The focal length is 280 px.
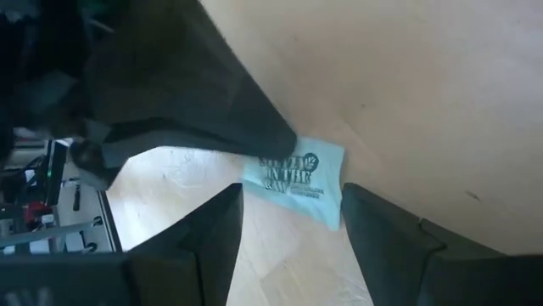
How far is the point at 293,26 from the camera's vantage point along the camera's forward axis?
12.4cm

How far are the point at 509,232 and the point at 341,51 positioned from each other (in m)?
0.08

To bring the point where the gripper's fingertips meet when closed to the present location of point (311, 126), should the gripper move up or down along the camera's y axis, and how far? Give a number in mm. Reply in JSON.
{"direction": "up", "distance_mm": 30}

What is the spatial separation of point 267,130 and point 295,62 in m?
0.04

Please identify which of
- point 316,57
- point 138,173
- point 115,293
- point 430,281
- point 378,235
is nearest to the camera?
point 115,293

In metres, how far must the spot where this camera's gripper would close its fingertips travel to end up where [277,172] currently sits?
0.03

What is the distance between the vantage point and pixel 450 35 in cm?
8.1

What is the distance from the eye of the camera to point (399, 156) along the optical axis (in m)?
0.09

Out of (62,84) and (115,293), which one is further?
(62,84)

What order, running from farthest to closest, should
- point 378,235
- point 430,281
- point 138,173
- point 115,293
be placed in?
point 138,173, point 378,235, point 430,281, point 115,293

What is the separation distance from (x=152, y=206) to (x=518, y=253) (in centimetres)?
23.8

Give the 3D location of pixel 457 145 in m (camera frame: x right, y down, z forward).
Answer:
(0.055, -0.002, 0.081)

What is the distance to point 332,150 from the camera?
11.0cm

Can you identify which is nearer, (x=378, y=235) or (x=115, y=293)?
(x=115, y=293)

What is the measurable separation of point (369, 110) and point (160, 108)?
73mm

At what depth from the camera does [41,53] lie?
0.07 m

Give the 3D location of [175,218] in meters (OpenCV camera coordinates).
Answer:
(-0.073, 0.049, 0.208)

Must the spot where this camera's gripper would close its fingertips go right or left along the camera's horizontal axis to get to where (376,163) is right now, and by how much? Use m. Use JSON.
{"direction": "right", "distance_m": 0.027}

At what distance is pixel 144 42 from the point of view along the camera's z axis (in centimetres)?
7.9

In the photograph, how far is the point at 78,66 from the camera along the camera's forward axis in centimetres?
7.7

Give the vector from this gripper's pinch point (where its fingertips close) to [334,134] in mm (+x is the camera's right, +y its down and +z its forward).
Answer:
(15, -26, 1)

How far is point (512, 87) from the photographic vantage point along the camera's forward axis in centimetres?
7.2

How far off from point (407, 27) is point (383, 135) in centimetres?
3.6

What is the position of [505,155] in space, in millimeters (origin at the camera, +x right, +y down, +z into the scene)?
(63, 0, 73)

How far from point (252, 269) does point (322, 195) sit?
0.06 metres

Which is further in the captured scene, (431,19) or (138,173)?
(138,173)

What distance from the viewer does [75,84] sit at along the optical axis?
8.1 cm
